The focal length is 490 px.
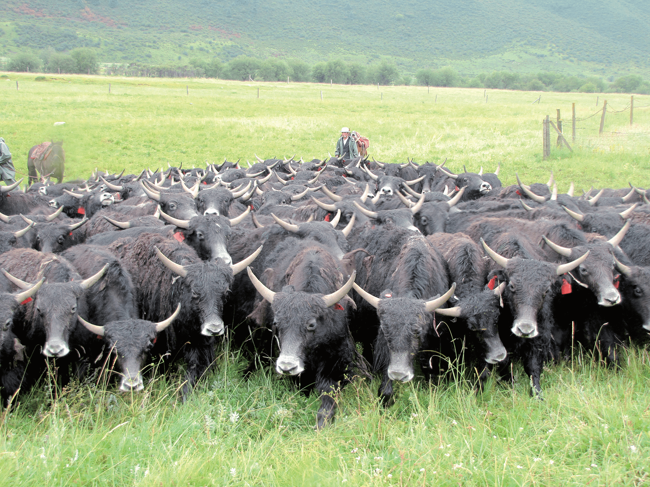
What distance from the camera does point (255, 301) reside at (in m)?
6.07

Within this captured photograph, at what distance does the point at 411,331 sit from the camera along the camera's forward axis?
14.9 feet

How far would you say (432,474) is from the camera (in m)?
3.40

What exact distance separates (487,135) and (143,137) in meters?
17.1

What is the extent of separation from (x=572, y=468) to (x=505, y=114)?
34.0m

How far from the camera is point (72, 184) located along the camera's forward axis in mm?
12703

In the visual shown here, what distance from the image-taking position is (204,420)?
4.41 metres

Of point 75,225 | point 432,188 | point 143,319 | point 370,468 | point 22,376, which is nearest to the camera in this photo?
point 370,468

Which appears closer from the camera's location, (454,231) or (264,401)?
(264,401)

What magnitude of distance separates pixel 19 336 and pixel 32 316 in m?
0.32

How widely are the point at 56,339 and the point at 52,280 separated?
1.05 meters

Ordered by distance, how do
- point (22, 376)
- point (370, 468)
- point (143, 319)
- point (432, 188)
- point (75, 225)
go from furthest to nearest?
point (432, 188) → point (75, 225) → point (143, 319) → point (22, 376) → point (370, 468)

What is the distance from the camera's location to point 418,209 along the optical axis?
8.30 metres

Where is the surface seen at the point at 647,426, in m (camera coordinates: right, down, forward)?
(2.57, 1.46, 3.88)

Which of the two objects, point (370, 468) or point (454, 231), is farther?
point (454, 231)

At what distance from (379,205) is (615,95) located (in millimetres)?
56073

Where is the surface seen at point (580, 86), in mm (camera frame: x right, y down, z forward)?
(37244, -22921, 70875)

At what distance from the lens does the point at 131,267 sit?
6.20 meters

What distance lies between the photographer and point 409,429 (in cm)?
412

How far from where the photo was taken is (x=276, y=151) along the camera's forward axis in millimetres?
22797

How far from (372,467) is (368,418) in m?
0.72

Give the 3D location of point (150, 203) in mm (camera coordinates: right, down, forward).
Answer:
(-3328, -774, 9289)

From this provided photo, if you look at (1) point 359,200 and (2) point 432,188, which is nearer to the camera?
(1) point 359,200
